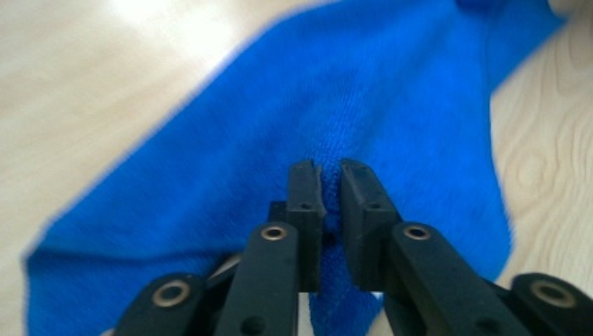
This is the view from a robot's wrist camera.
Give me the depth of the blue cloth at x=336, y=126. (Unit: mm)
136 mm
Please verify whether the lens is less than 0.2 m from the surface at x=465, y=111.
Yep
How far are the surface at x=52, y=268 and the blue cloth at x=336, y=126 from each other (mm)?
125 mm
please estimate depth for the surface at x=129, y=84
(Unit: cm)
20.2 cm
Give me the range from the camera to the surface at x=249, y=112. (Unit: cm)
16.6 cm
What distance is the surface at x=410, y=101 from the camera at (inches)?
6.5 in
